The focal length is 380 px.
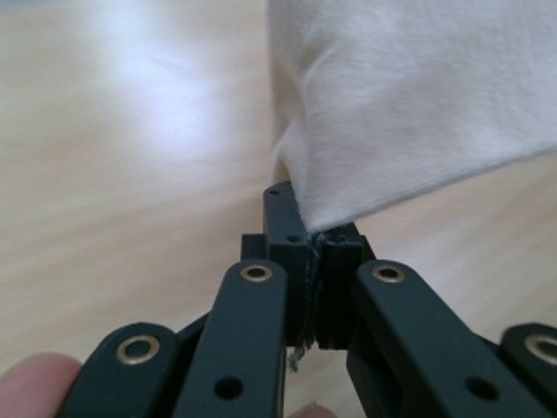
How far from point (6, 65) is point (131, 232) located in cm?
16.9

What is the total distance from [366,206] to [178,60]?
19.9 centimetres

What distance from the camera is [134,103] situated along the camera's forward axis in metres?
0.216

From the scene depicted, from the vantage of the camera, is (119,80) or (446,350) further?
(119,80)

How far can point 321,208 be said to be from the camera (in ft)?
0.325

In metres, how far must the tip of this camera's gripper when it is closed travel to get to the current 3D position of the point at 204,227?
0.062

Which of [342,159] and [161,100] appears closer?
[342,159]

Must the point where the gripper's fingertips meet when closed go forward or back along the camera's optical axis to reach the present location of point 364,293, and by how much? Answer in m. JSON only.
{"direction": "back", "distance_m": 0.042}

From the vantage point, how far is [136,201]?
17.0 centimetres

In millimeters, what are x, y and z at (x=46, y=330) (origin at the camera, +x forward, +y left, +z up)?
(130, 83, -43)

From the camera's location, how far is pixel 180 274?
148 millimetres

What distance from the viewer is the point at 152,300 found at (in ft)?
0.462

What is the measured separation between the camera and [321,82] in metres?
0.111

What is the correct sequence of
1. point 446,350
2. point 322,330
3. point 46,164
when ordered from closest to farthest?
point 446,350 < point 322,330 < point 46,164

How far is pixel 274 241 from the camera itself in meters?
0.085

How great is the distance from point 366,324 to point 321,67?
0.074 meters

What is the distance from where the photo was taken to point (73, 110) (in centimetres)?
20.9

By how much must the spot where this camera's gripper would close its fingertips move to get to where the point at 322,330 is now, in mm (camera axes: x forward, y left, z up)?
(-25, -6, -21)

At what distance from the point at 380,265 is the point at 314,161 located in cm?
3.9

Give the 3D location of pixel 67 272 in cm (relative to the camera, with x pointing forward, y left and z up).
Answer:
(14.5, 8.4, -2.5)

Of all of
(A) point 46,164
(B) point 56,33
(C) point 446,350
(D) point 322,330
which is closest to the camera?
(C) point 446,350

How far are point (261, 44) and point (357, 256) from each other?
0.735 feet

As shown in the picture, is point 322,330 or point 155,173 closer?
point 322,330

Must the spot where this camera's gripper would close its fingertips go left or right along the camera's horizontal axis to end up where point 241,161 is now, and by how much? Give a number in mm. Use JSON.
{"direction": "left", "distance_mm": 23}

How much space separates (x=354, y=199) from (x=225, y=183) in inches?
3.63

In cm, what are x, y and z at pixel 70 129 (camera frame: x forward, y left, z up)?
(19.8, 11.3, 4.3)

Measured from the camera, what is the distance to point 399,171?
105mm
